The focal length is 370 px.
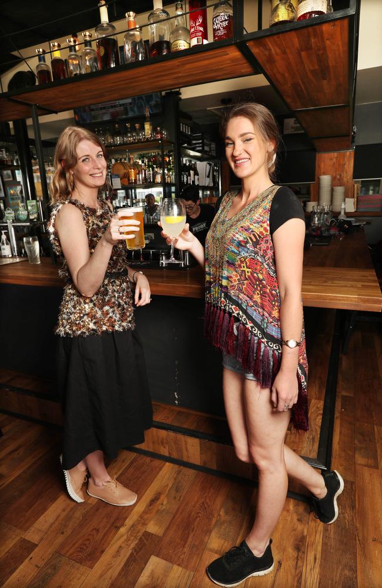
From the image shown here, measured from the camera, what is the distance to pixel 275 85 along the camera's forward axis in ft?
7.55

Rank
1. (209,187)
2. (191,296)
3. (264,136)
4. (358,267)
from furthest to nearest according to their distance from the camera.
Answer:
1. (209,187)
2. (358,267)
3. (191,296)
4. (264,136)

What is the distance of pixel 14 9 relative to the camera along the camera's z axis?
4.16 metres

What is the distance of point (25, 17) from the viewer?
4391 millimetres

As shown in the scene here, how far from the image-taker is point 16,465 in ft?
6.88

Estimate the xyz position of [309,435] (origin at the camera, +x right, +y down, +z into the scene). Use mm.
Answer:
(618, 737, 1912)

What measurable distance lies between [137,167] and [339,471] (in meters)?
4.62

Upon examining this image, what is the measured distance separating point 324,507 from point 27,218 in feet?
10.2

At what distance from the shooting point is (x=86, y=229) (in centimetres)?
144

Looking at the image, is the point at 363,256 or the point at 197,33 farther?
the point at 363,256

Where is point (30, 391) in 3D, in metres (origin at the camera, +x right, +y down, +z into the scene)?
(-1.08, 0.65, 2.45)

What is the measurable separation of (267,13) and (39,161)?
3.29m

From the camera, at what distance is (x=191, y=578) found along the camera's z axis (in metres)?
1.43

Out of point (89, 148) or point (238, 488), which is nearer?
point (89, 148)

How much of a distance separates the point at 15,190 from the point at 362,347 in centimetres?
613

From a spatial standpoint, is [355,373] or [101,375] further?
[355,373]

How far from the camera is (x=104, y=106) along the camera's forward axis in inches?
209

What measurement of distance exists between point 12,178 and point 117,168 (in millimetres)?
2481

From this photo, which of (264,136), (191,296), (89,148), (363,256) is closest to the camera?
(264,136)

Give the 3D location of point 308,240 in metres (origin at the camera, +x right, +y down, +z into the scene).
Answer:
(1.05, -0.48, 3.26)

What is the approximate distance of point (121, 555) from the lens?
5.02 ft

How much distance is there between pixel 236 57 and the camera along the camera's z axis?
175 centimetres

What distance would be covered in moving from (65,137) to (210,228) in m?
0.66
